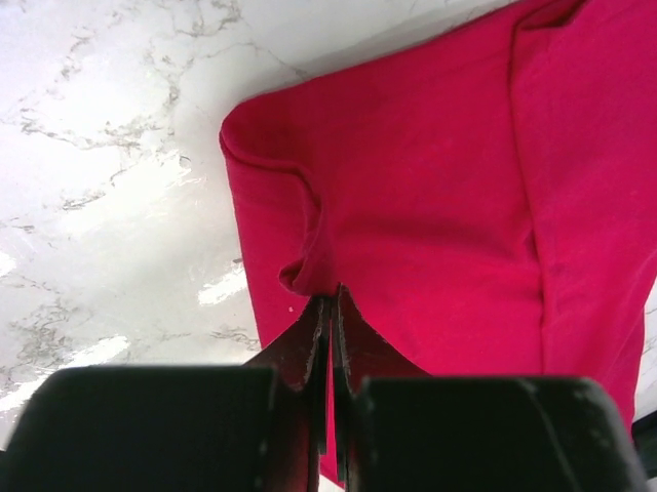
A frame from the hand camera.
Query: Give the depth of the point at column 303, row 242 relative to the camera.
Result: About 179 mm
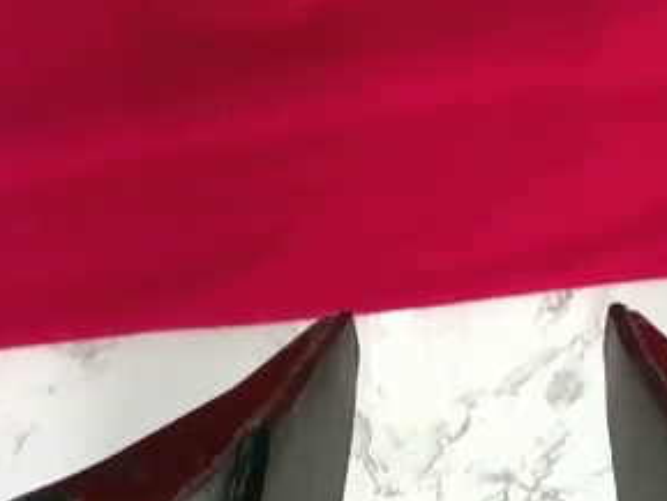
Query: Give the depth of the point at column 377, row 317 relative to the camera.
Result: About 244 mm
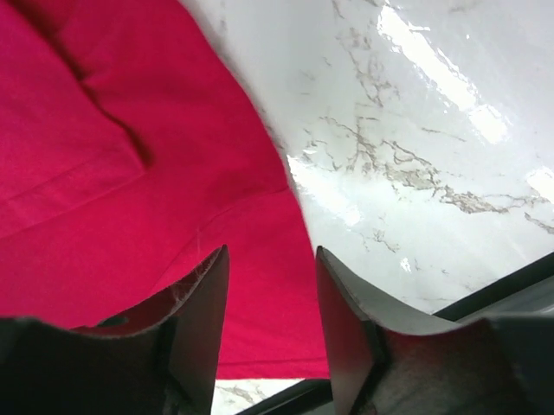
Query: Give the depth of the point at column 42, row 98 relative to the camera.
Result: About 173 mm
